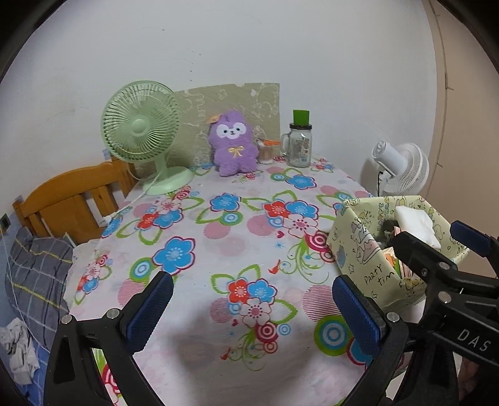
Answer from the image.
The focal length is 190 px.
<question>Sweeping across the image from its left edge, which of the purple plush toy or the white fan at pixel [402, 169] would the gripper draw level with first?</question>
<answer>The purple plush toy.</answer>
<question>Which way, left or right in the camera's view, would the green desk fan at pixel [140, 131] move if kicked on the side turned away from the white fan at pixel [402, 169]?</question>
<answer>Right.</answer>
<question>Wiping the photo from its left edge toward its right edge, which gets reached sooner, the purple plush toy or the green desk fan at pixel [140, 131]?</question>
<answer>The green desk fan.</answer>
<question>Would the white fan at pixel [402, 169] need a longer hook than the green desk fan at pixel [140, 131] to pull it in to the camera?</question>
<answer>Yes.</answer>
